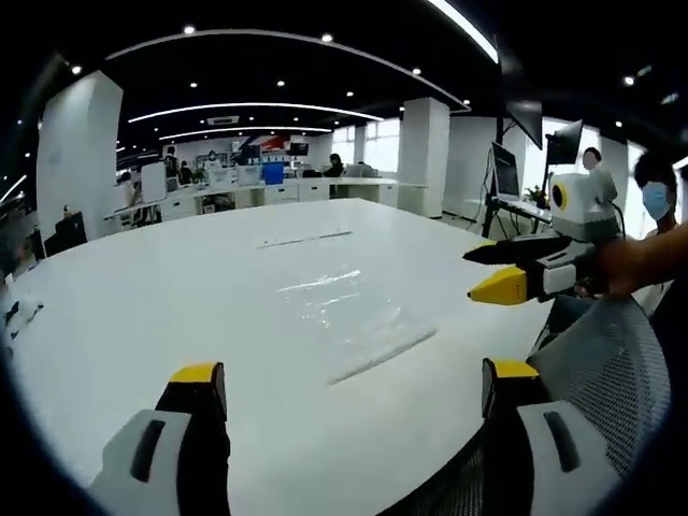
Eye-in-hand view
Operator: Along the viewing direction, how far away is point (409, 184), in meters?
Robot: 3.696 m.
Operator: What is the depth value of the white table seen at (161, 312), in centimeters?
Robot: 27.6 cm.
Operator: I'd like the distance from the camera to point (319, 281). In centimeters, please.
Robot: 41.8 cm.
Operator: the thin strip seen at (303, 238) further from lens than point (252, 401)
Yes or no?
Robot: Yes.
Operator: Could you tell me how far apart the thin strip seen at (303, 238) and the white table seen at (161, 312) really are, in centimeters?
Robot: 43.5 cm.
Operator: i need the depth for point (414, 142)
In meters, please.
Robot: 4.076 m.
